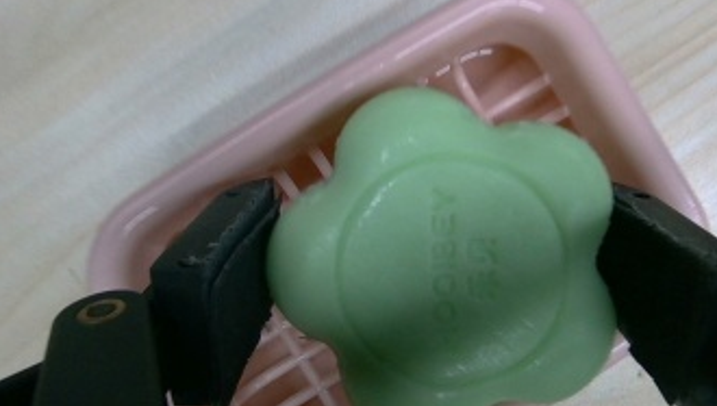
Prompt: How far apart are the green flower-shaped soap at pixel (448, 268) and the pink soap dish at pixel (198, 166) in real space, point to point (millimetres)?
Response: 59

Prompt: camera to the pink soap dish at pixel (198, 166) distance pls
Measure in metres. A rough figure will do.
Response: 0.10

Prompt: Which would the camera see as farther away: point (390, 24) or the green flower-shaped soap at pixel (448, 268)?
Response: point (390, 24)

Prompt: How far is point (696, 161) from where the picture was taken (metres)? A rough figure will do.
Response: 0.13

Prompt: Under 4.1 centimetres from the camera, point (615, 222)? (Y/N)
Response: N

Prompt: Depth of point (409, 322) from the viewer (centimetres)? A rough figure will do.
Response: 7

